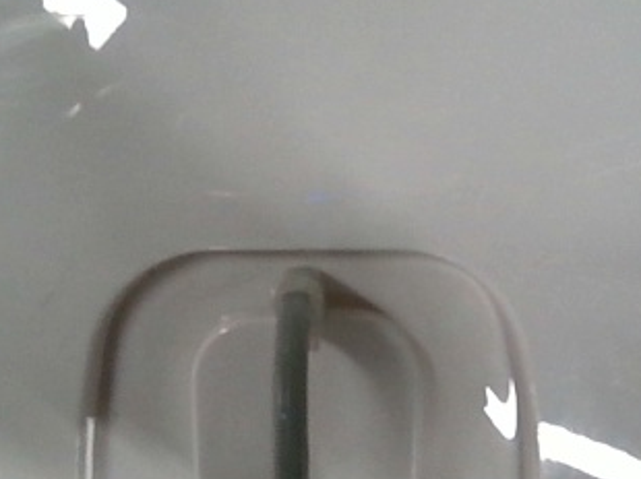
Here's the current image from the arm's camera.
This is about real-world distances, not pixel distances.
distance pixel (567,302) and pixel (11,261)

Around 113 mm.

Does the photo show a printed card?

Nope.

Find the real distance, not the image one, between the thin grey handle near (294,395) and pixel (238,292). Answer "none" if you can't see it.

Around 27 mm.

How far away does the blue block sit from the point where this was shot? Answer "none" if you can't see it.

none

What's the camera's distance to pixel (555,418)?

Around 159 mm.

